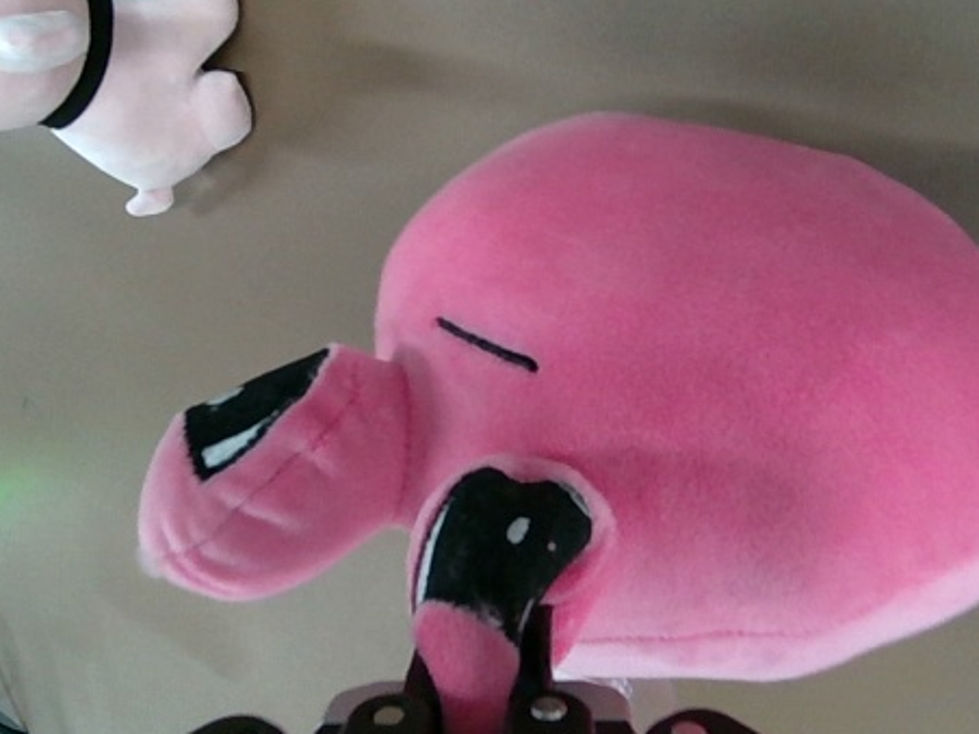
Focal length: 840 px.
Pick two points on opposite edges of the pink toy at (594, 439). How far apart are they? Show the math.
True span ≈ 13.4 cm
Opposite edges: (409, 226), (798, 674)
Apparent span = sqrt((798 - 409)^2 + (674 - 226)^2) = 593 px
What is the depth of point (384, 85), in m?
0.40
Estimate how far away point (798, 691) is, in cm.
40.1
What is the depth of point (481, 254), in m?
0.19
